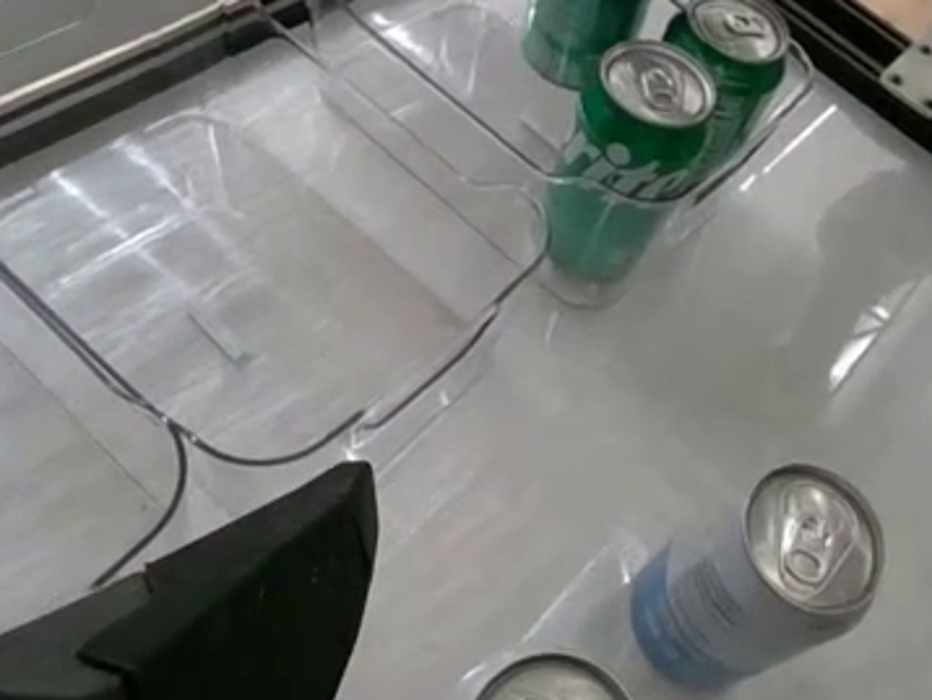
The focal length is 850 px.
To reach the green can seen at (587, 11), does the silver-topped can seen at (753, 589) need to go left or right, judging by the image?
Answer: Left
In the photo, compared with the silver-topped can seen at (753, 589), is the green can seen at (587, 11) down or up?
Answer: Up
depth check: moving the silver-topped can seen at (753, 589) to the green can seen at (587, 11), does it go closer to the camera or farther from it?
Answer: Farther
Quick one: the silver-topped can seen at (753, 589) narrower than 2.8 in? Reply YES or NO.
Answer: YES
